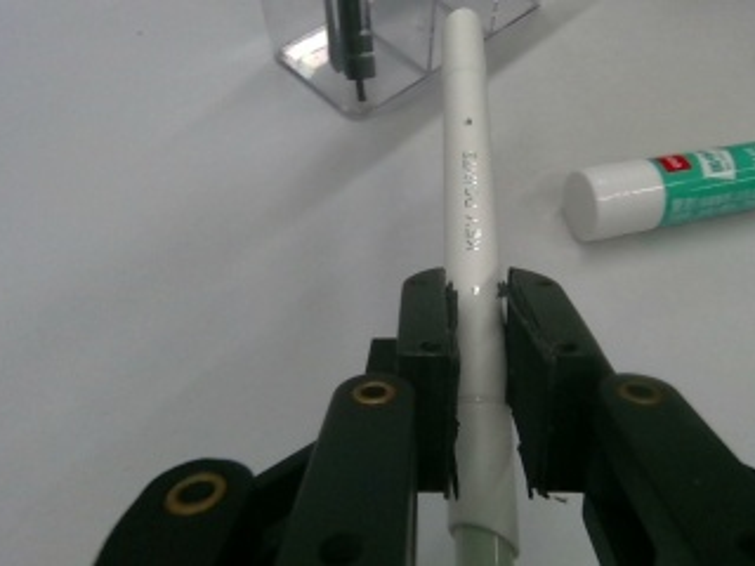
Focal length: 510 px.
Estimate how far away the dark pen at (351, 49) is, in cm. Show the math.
Real span ≈ 1.7 cm
Endpoints: (328, 52), (373, 48)
Apparent span = √((373 − 328)² + (52 − 48)²) = 45 px
Depth = focal length × real span ÷ apparent span = 510 × 1.7 ÷ 45 = 19.3 cm
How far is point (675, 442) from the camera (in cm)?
6.0
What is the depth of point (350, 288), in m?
0.17
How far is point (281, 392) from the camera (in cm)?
15.5
